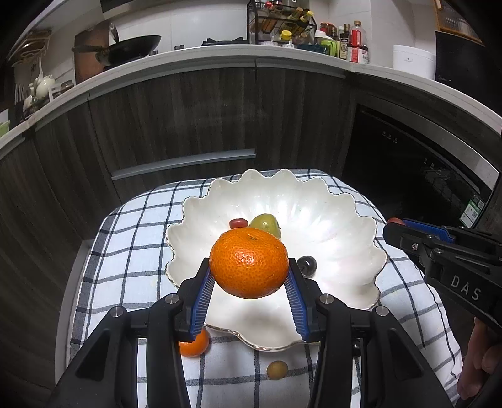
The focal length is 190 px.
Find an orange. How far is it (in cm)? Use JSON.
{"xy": [248, 263], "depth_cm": 9.2}
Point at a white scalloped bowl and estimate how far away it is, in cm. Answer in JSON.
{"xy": [329, 201], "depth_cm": 30.3}
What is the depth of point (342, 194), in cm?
28.9
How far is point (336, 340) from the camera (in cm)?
4.9
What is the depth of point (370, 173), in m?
0.61
